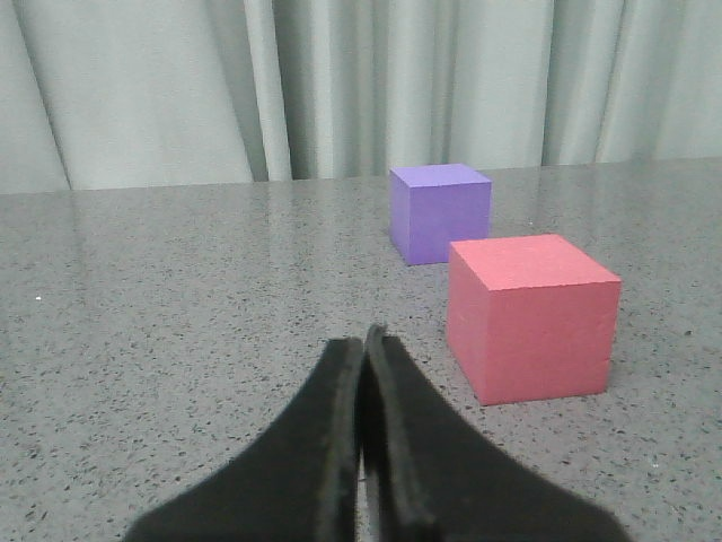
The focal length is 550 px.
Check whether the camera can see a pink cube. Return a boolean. True
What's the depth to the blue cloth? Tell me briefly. I don't see any blue cloth in this image.
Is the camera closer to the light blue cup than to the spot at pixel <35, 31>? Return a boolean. The camera can't see the light blue cup from here.
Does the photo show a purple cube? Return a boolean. True
